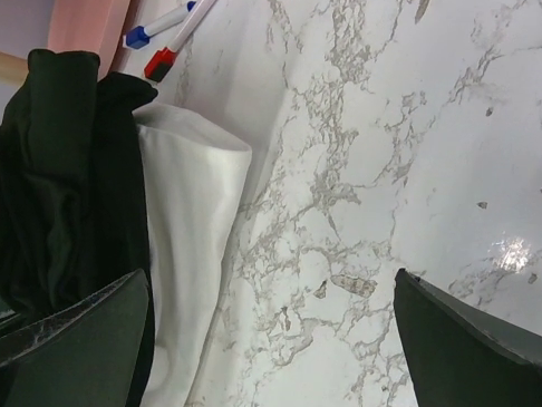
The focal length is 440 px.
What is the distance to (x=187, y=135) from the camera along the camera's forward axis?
25.4cm

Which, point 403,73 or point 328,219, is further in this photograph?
point 328,219

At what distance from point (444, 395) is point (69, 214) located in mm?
195

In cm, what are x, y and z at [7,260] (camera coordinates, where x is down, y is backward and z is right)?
(3.1, -23.4, -14.3)

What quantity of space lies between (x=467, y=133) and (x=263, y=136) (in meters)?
0.127

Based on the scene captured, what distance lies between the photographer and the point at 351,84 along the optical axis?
0.742ft

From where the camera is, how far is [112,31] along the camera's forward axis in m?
0.406

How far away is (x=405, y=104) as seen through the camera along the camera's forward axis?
20.3 centimetres

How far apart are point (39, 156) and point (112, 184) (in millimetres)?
38

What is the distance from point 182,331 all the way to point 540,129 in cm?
23.0

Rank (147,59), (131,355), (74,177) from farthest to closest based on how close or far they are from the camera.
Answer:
(147,59) > (74,177) > (131,355)

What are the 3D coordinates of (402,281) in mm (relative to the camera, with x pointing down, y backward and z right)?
(25, -139, 42)

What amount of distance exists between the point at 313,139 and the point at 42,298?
174 millimetres

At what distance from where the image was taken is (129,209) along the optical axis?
23.8cm

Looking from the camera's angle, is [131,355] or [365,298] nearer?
[131,355]

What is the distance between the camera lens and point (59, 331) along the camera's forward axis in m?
0.093

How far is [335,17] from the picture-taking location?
0.239 metres

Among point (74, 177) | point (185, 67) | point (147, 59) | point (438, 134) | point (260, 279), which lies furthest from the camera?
point (147, 59)

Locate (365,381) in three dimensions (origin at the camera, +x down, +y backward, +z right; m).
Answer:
(0.084, -0.202, 0.045)

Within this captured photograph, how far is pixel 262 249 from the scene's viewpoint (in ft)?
0.860

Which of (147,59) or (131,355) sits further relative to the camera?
(147,59)

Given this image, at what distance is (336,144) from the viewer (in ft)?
0.754

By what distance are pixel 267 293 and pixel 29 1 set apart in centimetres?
49.4
